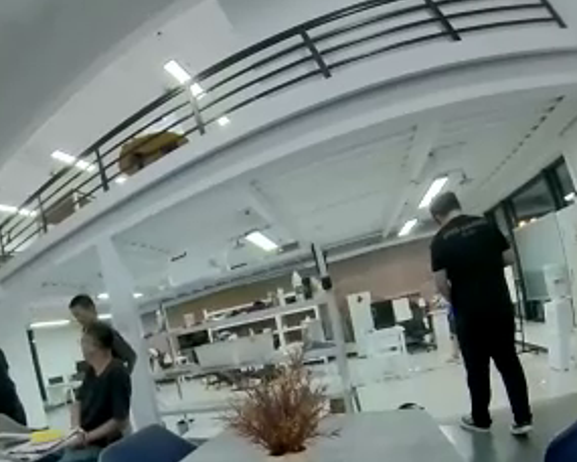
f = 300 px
Q: Along the viewing direction, how far away is pixel <383, 140>?
A: 11.1 feet
Q: Along the viewing direction, how far away is pixel <337, 274>?
A: 19.0 feet
Q: Along the viewing direction, how far away is pixel <369, 339>?
A: 15.8 feet
Q: Along the viewing direction, how far away is pixel <142, 262>?
A: 12.1 feet
Q: Along the viewing direction, how far away is pixel <106, 203>?
A: 9.5 feet
Q: Along the viewing direction, how far away is pixel <235, 343>?
A: 8.3 feet
Q: What is the distance between the camera and pixel <369, 175>?
A: 13.2 feet
Q: how far apart pixel <369, 175> and pixel <337, 274>
A: 7.4 feet
